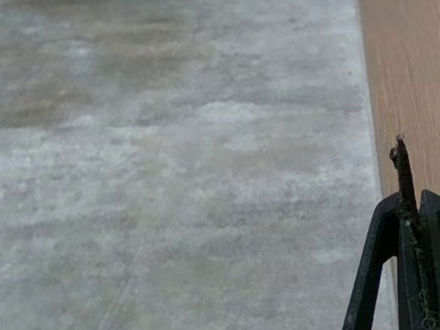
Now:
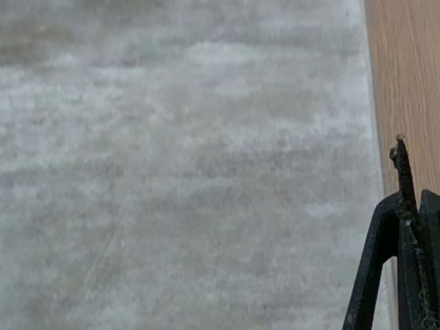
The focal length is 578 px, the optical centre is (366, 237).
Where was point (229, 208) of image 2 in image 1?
[238, 255]
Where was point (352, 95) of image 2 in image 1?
[356, 148]
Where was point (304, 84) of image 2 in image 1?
[310, 139]
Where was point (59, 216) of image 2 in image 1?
[76, 265]
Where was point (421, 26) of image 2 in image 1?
[420, 83]
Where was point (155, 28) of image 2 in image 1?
[169, 90]
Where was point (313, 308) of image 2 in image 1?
out of view
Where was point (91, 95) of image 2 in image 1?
[108, 152]
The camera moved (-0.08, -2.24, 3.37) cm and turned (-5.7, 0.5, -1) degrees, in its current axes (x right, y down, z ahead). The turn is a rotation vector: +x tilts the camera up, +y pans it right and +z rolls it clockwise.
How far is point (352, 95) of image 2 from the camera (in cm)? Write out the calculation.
Match in image 1: (356, 148)
Lens distortion: small
Corrected for the turn = (356, 148) rotated by (5.7, -0.5, 1) degrees = (353, 88)
Shift in y = 88 - 95 = -7 px, too small to triangulate
Estimated depth ~ 112.6 cm
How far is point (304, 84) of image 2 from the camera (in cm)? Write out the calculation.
Match in image 1: (310, 139)
Lens distortion: small
Corrected for the turn = (310, 139) rotated by (5.7, -0.5, 1) degrees = (306, 77)
Shift in y = 77 - 84 = -7 px, too small to triangulate
Estimated depth ~ 114.3 cm
